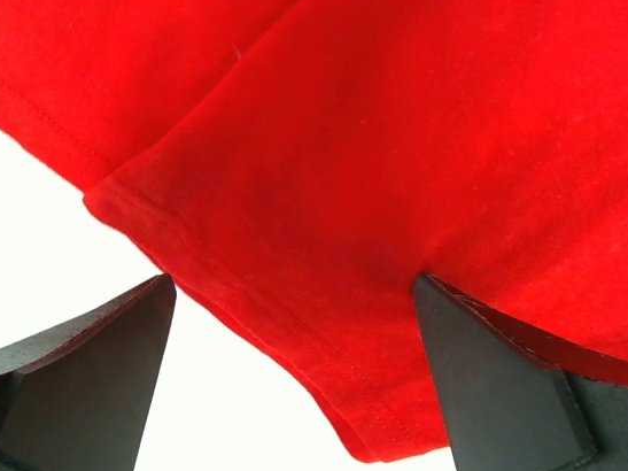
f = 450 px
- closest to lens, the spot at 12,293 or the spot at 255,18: the spot at 255,18
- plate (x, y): not in this picture
